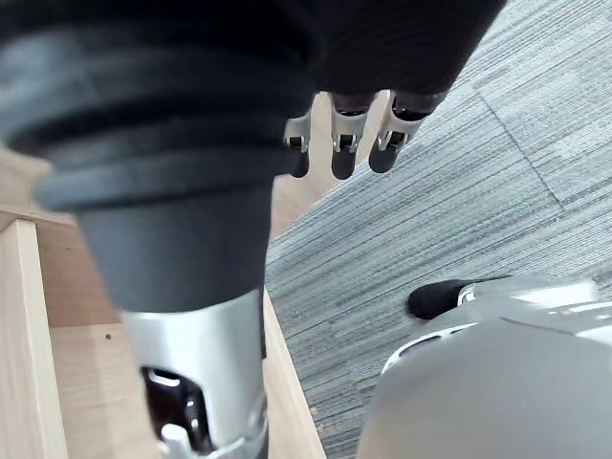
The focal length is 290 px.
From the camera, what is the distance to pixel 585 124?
1.574 ft

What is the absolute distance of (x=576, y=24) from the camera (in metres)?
0.51

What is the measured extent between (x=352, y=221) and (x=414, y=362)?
1.642 feet

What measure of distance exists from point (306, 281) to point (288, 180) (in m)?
0.25

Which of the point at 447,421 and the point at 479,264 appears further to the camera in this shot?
the point at 479,264

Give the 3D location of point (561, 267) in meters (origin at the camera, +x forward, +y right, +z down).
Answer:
(0.469, 0.435, 0.043)

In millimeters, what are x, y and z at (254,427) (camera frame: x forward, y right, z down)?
(69, -10, 45)

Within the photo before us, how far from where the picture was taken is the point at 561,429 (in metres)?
0.07

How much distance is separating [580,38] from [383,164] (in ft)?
2.16

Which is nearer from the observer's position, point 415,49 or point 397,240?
point 415,49

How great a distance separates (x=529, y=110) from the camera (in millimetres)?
520

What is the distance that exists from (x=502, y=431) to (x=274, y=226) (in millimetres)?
578

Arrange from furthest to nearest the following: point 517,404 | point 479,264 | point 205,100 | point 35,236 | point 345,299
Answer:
point 345,299 → point 479,264 → point 35,236 → point 517,404 → point 205,100

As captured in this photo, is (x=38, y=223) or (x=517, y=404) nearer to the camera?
(x=517, y=404)

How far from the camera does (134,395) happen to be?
553 mm

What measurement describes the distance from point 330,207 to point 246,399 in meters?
0.61

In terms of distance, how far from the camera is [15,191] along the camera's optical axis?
0.28 meters

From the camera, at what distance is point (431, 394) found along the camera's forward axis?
0.11 m

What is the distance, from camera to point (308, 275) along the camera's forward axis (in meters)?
0.65

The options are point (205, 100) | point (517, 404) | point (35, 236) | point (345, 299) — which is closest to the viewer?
point (205, 100)

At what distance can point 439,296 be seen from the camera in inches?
20.03

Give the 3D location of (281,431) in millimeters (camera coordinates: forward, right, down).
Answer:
(554, -33, 369)

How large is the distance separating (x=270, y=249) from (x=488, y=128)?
519mm
